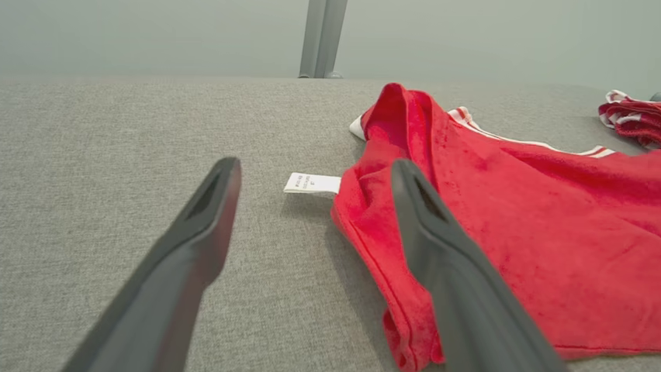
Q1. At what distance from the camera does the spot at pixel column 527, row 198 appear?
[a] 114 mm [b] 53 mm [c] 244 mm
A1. c

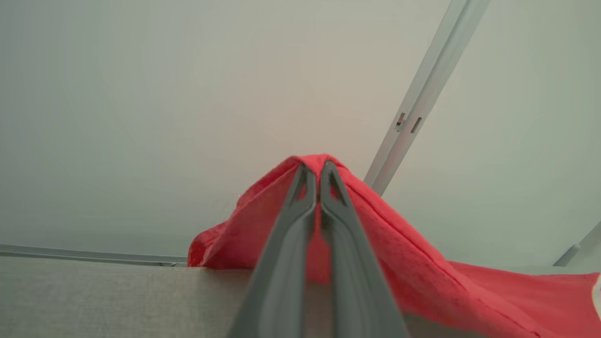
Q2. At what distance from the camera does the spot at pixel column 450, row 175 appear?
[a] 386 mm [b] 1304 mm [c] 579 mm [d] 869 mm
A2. c

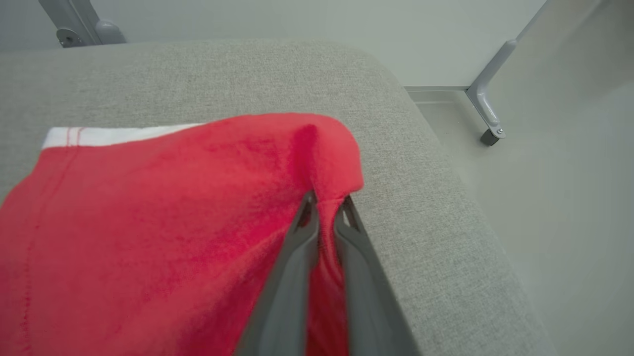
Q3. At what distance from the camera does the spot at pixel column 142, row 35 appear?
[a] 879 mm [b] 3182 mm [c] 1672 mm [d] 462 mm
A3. d

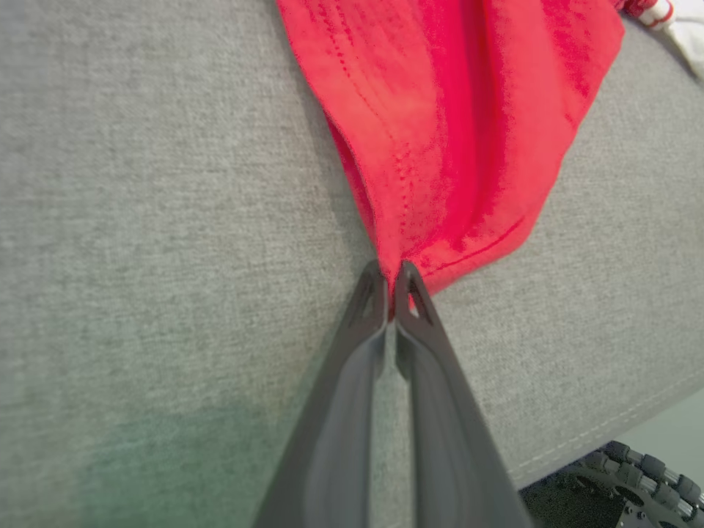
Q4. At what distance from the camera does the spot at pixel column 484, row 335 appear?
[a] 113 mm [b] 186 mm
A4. a

